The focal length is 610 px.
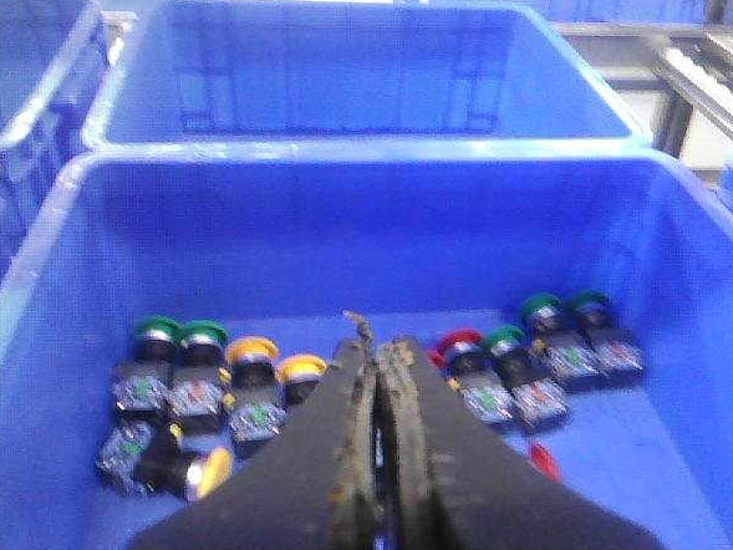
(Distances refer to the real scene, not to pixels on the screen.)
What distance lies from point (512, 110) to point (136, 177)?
0.463 meters

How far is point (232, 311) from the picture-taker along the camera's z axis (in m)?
0.498

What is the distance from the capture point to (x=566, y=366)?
466 millimetres

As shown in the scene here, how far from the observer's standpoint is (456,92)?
29.11 inches

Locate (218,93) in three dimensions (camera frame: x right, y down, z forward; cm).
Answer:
(-17.3, -21.1, 70.5)

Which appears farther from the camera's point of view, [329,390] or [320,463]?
[329,390]

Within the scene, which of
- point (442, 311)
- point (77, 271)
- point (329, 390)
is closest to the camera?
point (329, 390)

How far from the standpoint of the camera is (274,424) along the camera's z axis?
0.413 meters

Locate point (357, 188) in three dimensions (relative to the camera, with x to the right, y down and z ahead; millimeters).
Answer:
(-6, -62, 433)

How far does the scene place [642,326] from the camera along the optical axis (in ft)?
1.582

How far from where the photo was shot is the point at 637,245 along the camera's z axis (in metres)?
0.480

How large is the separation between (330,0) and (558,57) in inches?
9.94

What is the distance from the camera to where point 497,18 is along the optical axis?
69.2 centimetres

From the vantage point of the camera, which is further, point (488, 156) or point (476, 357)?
point (476, 357)

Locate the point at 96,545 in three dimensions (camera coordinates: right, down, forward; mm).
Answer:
(-160, 160, 377)

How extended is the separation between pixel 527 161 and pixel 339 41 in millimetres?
343

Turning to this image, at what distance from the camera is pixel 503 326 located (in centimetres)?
48.2

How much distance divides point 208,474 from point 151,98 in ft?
1.173

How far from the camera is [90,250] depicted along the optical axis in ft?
1.281

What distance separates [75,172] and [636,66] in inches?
41.69

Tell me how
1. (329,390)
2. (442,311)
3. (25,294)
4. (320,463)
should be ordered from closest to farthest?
(320,463) → (329,390) → (25,294) → (442,311)

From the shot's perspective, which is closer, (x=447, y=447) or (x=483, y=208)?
(x=447, y=447)

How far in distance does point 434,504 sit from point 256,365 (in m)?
0.388
